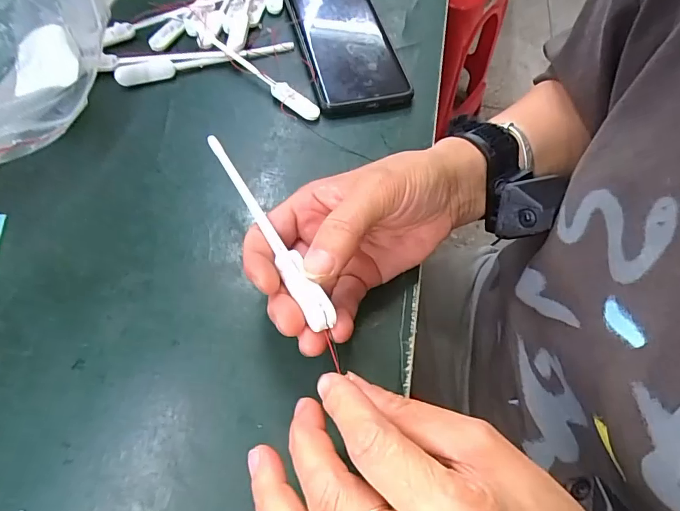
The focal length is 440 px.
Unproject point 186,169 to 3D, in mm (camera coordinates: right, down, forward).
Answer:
(-110, -62, 318)

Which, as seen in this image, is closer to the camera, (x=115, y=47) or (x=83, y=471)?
(x=83, y=471)

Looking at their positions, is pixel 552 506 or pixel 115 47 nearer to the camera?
pixel 552 506

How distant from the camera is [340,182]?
0.250 m

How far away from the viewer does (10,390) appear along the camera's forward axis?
0.792 ft

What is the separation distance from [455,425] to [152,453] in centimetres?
15.6

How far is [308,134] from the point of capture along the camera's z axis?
0.337 meters

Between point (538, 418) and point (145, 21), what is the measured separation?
1.437 ft

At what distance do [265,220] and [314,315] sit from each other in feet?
0.214

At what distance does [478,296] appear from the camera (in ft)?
1.488

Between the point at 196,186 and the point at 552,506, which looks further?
the point at 196,186

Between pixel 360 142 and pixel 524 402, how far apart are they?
21.8cm

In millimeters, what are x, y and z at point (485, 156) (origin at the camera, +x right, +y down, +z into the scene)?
(93, -63, 284)

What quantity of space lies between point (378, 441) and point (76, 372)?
0.184m

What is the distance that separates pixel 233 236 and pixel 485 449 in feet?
0.641

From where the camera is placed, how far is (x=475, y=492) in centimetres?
14.8

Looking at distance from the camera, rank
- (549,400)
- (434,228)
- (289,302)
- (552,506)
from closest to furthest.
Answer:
(552,506) → (289,302) → (434,228) → (549,400)

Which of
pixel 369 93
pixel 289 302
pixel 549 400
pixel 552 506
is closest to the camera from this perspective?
pixel 552 506

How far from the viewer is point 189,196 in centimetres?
30.7

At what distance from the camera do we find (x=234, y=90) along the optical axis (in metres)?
0.359

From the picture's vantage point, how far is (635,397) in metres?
0.223

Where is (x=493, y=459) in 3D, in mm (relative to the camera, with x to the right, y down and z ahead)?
(59, 79, 171)

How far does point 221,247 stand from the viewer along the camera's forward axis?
11.38 inches
